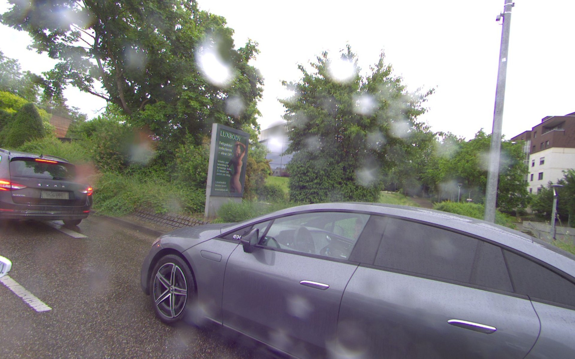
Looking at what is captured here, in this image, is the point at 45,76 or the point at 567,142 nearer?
the point at 45,76

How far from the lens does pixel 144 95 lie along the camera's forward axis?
38.4 ft

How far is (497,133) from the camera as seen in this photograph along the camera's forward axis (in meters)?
5.28

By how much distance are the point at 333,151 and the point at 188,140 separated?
5.42m

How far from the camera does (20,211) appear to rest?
5.25 meters

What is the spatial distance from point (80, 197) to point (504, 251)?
6.90 metres

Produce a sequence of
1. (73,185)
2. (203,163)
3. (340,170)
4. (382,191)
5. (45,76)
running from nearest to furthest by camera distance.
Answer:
(73,185), (340,170), (382,191), (203,163), (45,76)

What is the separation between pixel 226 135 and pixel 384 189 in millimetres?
4679

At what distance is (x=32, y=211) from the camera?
17.8 ft

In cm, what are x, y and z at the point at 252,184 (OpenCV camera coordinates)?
(-126, -12, 1010)

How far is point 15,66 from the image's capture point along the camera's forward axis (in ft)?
143

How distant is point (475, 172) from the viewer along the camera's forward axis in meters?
36.6

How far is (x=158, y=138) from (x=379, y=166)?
8.05 meters

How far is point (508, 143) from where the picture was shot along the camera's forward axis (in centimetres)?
3808

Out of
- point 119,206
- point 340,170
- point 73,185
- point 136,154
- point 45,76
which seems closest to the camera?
point 73,185

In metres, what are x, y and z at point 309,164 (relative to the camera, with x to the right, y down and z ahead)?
(0.53, -0.56, 7.51)

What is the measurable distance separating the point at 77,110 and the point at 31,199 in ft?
259

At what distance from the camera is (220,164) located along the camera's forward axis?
328 inches

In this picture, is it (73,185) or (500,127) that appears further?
(73,185)

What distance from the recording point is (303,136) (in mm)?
8273

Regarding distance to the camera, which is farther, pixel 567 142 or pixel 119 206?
pixel 567 142

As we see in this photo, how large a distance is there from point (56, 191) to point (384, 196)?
7511 mm

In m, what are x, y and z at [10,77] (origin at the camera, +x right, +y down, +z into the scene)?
(-38.51, -14.73, 40.90)
